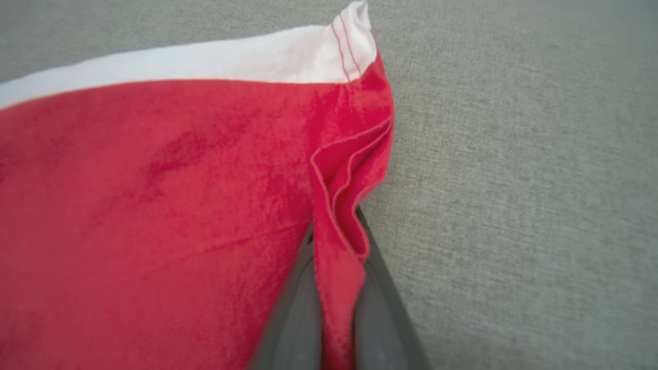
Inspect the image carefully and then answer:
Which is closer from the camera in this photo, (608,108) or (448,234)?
(448,234)

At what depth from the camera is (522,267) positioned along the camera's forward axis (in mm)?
90

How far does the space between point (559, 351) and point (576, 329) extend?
0.033 ft

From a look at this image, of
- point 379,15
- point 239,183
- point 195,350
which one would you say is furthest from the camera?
point 379,15

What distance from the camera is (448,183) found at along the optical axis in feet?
0.339

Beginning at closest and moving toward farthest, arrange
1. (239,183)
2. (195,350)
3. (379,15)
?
1. (195,350)
2. (239,183)
3. (379,15)

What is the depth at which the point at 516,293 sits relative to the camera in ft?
0.287

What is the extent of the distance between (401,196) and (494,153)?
0.046 metres

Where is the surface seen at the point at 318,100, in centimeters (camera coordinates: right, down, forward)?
(-0.5, -3.7, 11.2)

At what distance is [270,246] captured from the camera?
0.093m

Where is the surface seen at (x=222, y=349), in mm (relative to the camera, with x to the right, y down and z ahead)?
(-34, 53, 79)

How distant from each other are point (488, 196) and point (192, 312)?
0.118 m

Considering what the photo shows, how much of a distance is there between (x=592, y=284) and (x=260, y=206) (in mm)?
126

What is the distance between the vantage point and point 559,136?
111 millimetres

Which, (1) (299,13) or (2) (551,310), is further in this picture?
(1) (299,13)

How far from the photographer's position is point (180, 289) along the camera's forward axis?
88 millimetres

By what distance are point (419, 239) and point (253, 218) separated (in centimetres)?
6.3

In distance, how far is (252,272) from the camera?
90 mm

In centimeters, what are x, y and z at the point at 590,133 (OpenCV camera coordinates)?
(12.0, -2.3, 11.2)

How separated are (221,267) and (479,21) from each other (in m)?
0.188

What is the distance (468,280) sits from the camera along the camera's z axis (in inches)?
3.52

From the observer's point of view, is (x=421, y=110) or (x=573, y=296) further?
(x=421, y=110)

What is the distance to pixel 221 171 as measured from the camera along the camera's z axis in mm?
105
